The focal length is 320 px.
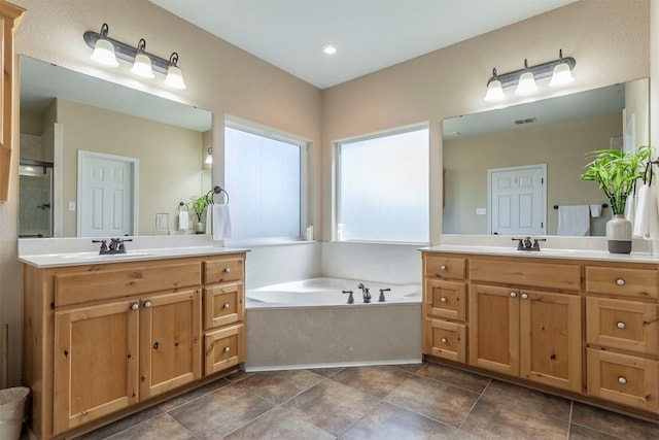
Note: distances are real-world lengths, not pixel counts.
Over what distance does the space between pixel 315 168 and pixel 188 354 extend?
237 centimetres

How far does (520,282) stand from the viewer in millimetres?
2129

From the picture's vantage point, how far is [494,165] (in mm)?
2723

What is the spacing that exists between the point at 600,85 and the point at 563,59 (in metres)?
0.31

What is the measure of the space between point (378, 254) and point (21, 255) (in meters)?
2.72

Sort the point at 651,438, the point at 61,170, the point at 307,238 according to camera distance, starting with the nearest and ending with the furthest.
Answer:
the point at 651,438 → the point at 61,170 → the point at 307,238

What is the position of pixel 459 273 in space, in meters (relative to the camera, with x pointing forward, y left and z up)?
(2.38, -0.95, -0.39)

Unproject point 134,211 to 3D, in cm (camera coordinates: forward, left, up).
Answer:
(229, 138, 6)

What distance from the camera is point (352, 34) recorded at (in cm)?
275

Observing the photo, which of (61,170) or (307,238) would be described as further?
(307,238)

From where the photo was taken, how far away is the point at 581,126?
2.38 m

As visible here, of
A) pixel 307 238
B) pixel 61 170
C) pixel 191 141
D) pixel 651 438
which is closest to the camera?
pixel 651 438

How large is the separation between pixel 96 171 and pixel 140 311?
39.2 inches

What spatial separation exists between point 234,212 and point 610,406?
9.93 feet

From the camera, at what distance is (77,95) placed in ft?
6.79

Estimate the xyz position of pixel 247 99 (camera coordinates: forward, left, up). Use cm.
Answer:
(305, 77, 114)

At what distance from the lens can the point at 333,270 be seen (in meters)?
3.69

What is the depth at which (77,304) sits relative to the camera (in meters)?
1.62

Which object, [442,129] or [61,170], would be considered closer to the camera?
[61,170]

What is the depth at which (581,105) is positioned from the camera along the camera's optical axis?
7.77ft

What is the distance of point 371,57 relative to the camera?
10.2ft

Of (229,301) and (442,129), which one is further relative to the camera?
(442,129)

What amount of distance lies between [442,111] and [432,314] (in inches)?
71.0
